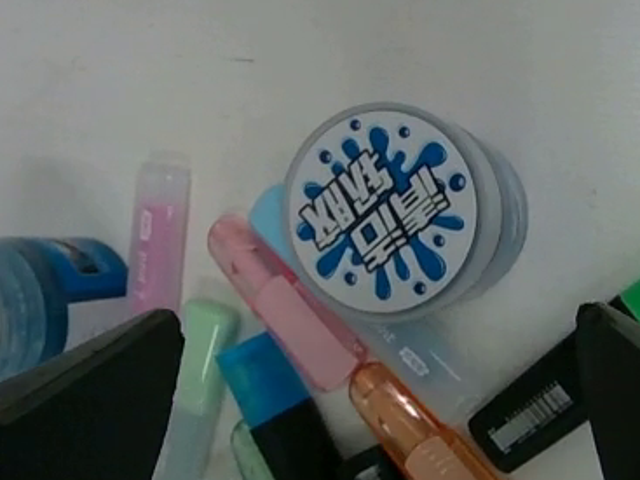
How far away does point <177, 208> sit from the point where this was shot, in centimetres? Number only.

30.5

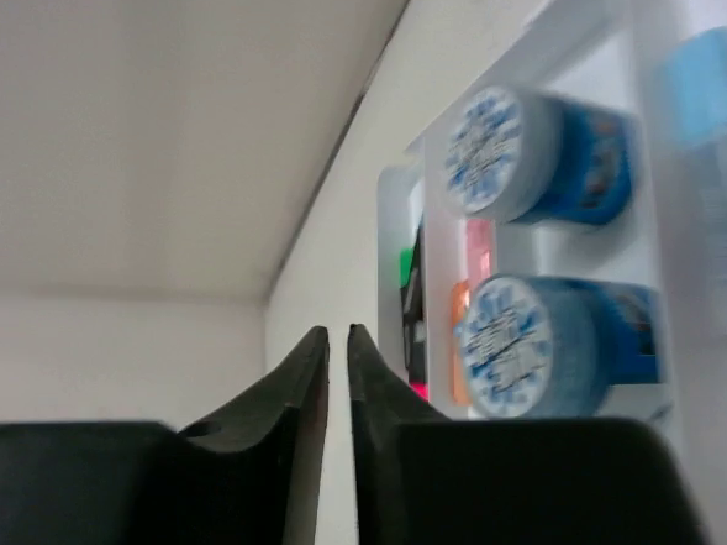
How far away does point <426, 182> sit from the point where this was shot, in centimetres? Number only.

36.9

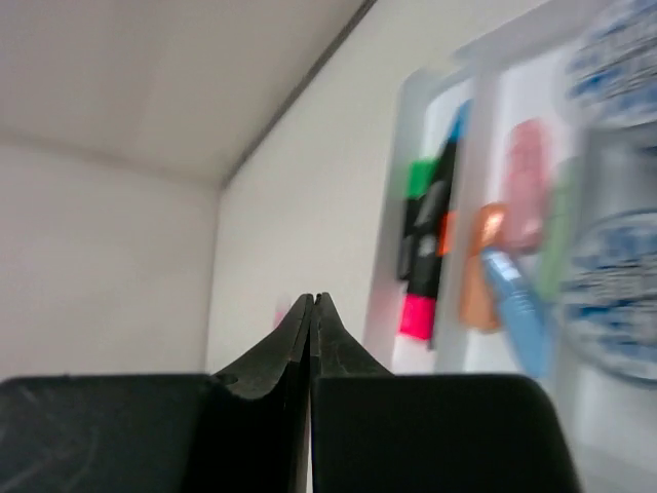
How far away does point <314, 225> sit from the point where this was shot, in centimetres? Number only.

53.7

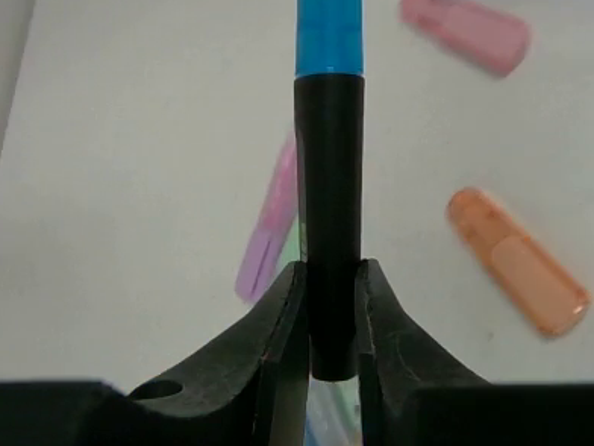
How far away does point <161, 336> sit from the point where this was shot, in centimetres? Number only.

42.7

